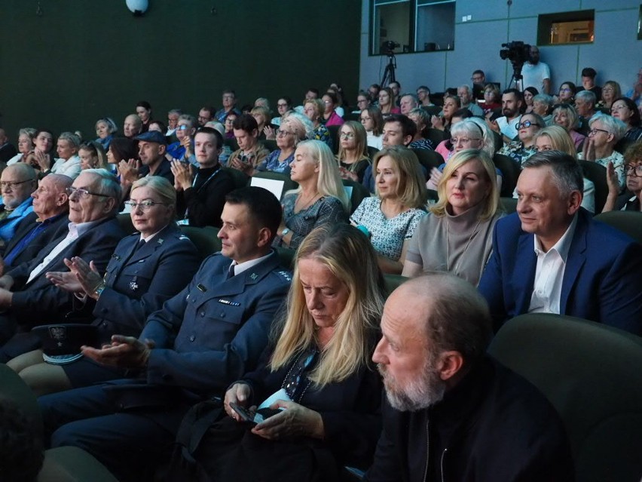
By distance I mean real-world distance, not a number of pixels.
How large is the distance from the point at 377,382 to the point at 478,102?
9.36 meters

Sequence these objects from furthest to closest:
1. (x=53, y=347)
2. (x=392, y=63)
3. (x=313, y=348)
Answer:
(x=392, y=63), (x=53, y=347), (x=313, y=348)

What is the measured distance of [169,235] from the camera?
122 inches

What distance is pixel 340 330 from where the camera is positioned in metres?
2.00

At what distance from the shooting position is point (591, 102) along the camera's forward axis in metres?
7.68

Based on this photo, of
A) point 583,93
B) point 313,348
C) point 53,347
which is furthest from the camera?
point 583,93

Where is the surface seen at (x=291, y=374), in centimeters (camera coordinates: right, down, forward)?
(-9, 40, 209)

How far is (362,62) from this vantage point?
13.8m

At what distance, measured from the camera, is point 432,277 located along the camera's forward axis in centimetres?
148

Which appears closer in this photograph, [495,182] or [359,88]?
[495,182]

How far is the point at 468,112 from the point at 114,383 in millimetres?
5939

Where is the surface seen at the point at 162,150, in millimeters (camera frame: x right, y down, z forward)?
(-1204, -687, 5340)

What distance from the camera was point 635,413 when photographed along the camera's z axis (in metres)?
1.48

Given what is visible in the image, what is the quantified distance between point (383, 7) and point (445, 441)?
42.4 feet

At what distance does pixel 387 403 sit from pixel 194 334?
3.46 feet

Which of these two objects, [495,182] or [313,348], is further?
[495,182]

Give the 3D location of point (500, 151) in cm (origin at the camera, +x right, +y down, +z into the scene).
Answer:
(155, -77, 607)

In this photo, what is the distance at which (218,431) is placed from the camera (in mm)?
1995

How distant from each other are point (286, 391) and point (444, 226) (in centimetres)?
124

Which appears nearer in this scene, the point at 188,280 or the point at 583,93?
the point at 188,280

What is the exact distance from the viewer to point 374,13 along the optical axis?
13.5m

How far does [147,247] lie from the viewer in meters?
3.09

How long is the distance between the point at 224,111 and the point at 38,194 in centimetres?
694
